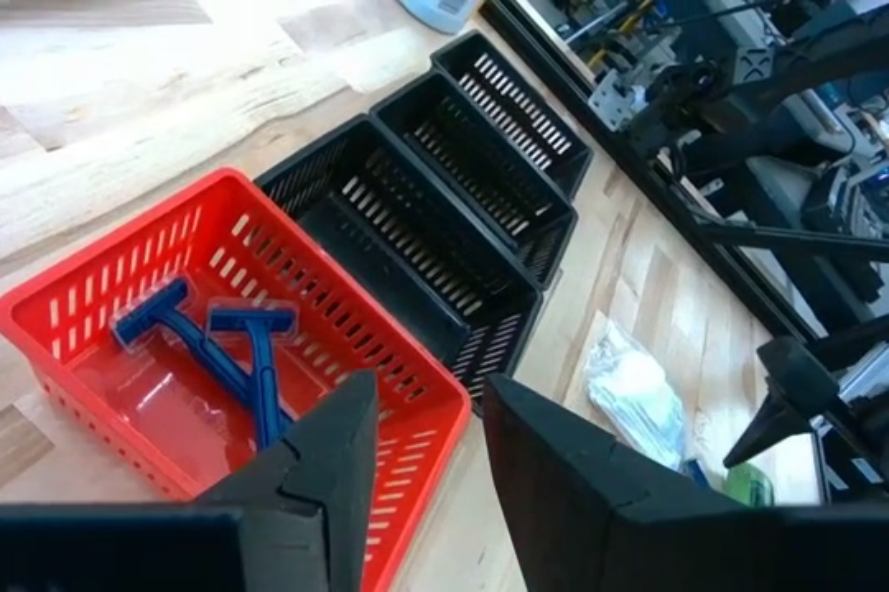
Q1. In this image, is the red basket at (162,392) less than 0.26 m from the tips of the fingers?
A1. yep

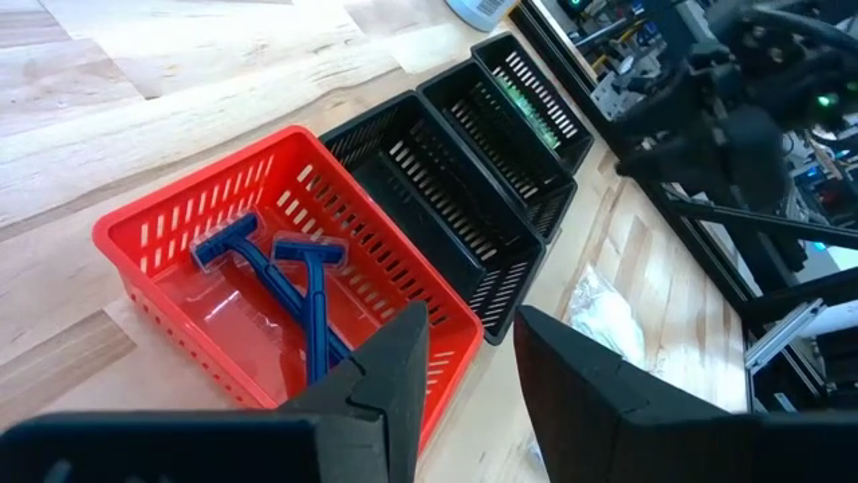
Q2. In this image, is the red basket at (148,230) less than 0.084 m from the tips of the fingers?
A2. nope

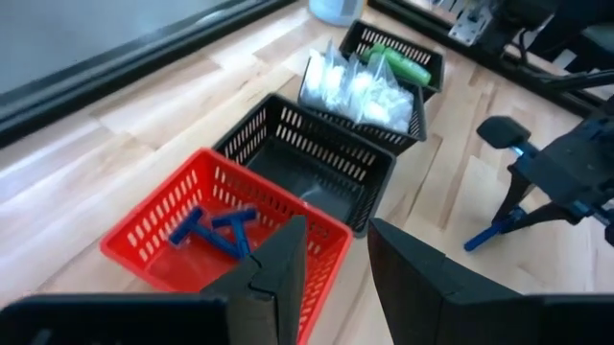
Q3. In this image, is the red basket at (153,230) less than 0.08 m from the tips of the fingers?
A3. nope

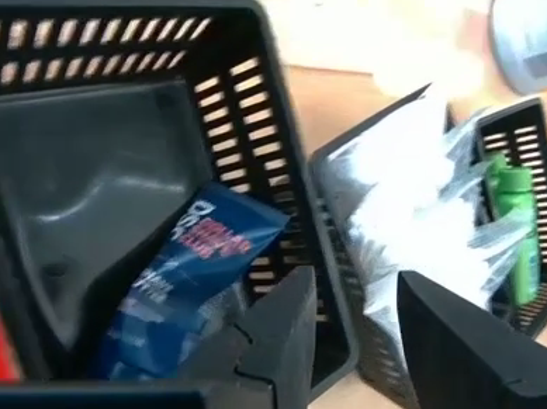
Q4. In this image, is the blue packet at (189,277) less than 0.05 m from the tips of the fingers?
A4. nope

